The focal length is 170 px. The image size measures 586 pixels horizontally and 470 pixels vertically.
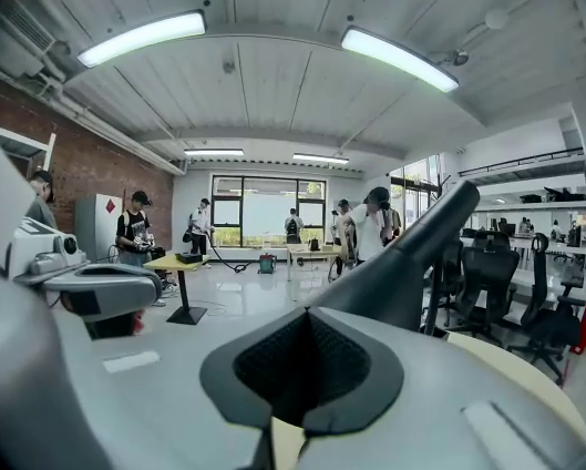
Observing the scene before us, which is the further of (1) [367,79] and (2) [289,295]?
(2) [289,295]

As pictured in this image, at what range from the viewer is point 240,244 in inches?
174.95

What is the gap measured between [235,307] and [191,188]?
344.9 cm

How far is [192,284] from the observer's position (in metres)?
2.69

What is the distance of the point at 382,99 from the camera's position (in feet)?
4.70

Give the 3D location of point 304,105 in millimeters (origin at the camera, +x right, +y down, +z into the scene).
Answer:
(110, -1614, 1767)

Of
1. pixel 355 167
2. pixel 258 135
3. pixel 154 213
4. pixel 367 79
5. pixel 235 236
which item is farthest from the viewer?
pixel 235 236

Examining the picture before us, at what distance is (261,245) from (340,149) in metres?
3.04

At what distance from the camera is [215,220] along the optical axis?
4328 mm

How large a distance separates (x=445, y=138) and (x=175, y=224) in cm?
609.1

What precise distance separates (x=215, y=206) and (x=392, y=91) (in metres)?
4.43

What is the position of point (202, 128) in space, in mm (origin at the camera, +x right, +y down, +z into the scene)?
(-1491, -1681, 2252)

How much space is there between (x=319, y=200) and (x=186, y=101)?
139.38 inches

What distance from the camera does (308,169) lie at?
13.587 ft

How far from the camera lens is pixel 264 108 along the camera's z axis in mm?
1840

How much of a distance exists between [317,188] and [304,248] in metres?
2.45

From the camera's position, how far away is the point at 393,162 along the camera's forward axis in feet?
9.76

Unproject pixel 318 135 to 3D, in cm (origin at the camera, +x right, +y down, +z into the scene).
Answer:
(39.8, -163.3, 247.4)

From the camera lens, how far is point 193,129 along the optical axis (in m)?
2.24

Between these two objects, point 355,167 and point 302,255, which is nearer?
point 302,255

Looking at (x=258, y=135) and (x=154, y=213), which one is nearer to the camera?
(x=258, y=135)

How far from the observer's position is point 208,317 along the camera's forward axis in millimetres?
1780

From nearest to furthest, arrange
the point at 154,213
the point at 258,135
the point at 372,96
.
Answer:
the point at 372,96 → the point at 258,135 → the point at 154,213
